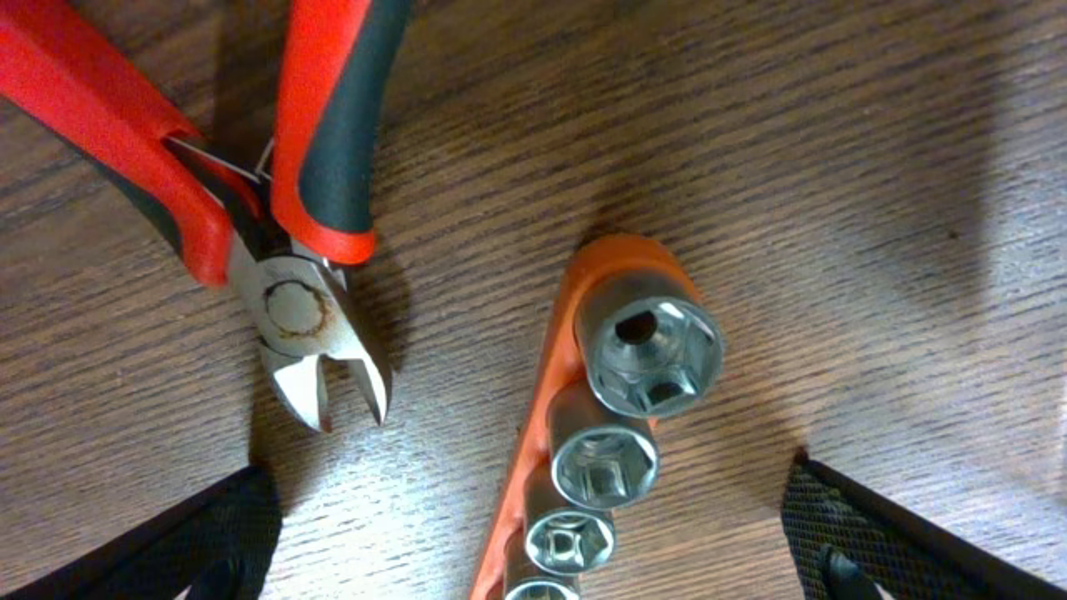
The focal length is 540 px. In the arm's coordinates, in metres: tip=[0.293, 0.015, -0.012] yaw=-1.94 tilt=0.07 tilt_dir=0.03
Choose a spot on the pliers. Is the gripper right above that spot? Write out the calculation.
Pliers: pixel (264, 250)
Going straight down, the gripper lands at: (529, 492)
Gap right in the picture: about -0.035 m
Gap up in the picture: about 0.046 m
Picture right, in the arm's axes = (cos(yaw), sin(yaw)) = (cos(-1.94), sin(-1.94)) = (-0.361, -0.933)
Picture up, in the arm's axes = (-sin(yaw), cos(yaw)) = (0.933, -0.361)
Move = gap right * picture right + gap up * picture up = -0.035 * (-0.361, -0.933) + 0.046 * (0.933, -0.361) = (0.056, 0.016) m
New position = tip + move = (0.293, 0.015) + (0.056, 0.016) = (0.349, 0.031) m
Length of the move = sqrt(0.056^2 + 0.016^2) = 0.058 m
Lined up (within 0.02 m)? 0.058 >= 0.02, so no
